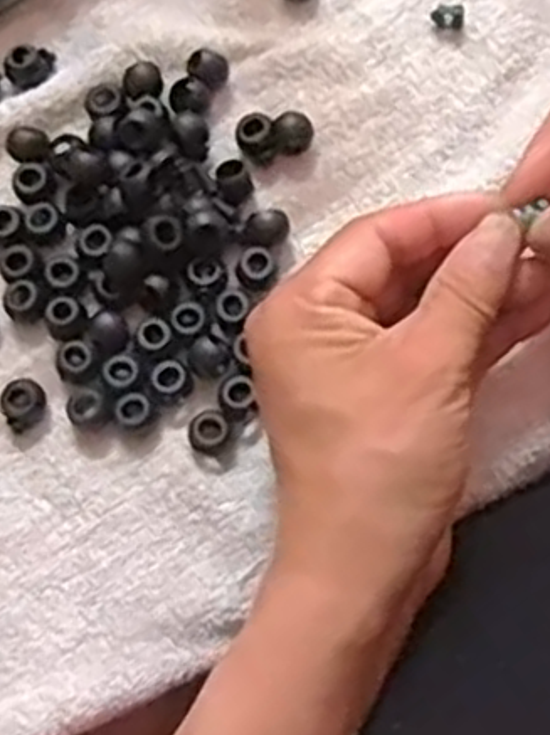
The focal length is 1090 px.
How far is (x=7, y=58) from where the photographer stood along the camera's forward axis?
414 mm

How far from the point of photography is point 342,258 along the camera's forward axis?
0.333 m

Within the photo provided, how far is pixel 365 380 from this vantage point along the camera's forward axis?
312 millimetres

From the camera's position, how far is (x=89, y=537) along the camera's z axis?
37.8 centimetres

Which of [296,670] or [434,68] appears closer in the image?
[296,670]

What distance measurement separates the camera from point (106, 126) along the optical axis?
0.408 meters

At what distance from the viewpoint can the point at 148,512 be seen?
0.378 m

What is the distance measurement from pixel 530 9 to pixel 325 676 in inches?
10.56

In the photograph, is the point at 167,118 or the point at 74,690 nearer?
the point at 74,690

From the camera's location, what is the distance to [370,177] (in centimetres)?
40.8

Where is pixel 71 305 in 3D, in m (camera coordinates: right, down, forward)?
(-0.072, -0.022, 0.390)

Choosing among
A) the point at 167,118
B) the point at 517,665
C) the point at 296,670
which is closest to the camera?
the point at 296,670

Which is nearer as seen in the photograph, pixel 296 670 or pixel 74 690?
pixel 296 670

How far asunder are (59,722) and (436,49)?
11.07 inches

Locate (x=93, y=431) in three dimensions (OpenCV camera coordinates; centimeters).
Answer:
(-6.4, 2.3, 38.4)

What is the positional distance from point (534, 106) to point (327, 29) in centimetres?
8.5

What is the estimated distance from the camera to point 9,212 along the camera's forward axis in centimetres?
40.0

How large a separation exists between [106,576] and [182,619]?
3.0 cm

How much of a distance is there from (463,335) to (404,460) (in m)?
0.044

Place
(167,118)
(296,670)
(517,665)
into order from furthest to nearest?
1. (167,118)
2. (517,665)
3. (296,670)

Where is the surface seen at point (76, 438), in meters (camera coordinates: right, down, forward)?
(-0.069, 0.025, 0.384)

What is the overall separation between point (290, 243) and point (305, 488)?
12.3 centimetres

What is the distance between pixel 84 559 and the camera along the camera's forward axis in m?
0.375
